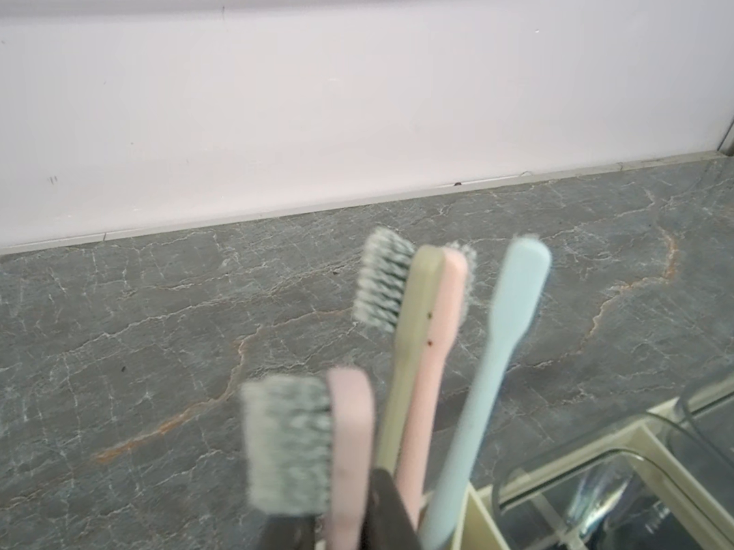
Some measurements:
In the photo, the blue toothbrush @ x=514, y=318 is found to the right of the gripper.
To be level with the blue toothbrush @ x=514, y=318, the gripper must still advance 2.9 centimeters.
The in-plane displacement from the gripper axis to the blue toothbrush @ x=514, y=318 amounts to 4.5 centimeters to the right and 2.2 centimeters up.
